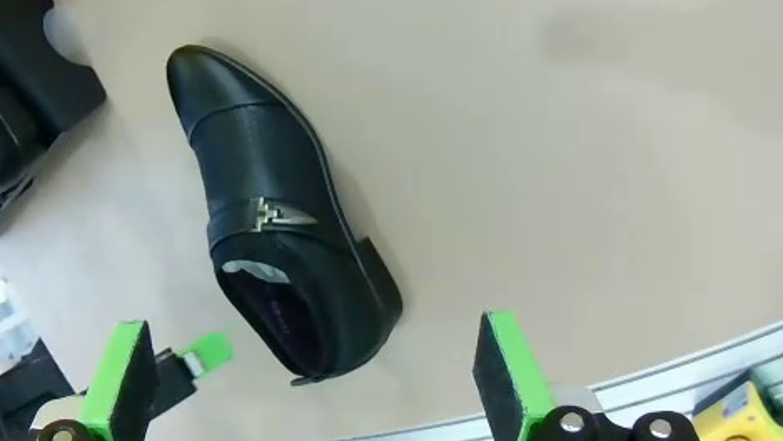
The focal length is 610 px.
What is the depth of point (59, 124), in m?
0.530
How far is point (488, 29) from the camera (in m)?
0.353
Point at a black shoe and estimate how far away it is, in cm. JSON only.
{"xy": [316, 291], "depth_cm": 39.3}
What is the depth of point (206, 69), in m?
0.447
